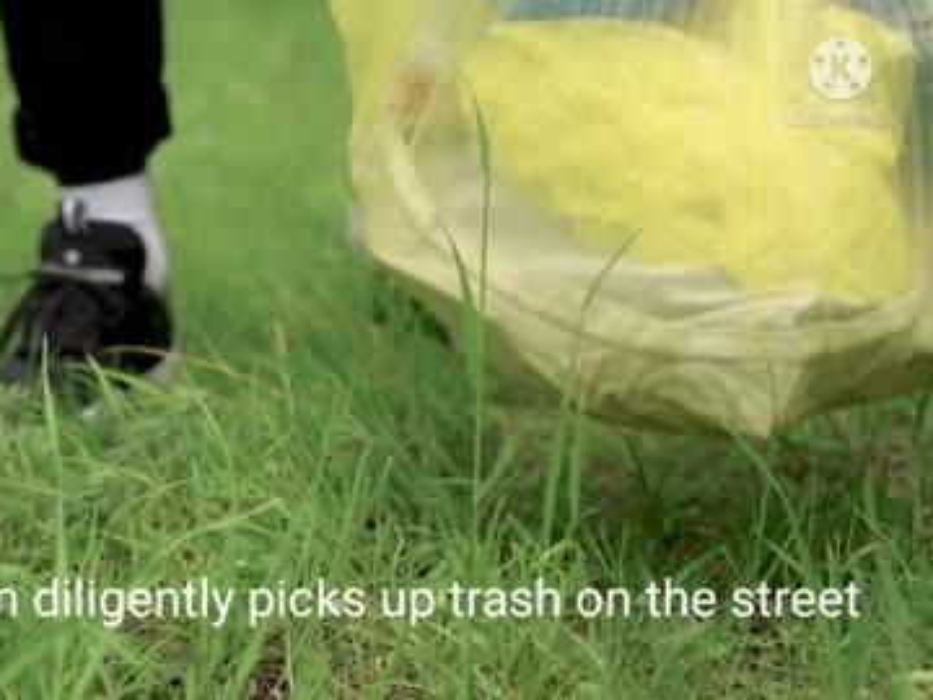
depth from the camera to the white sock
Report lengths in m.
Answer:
approx. 2.79m
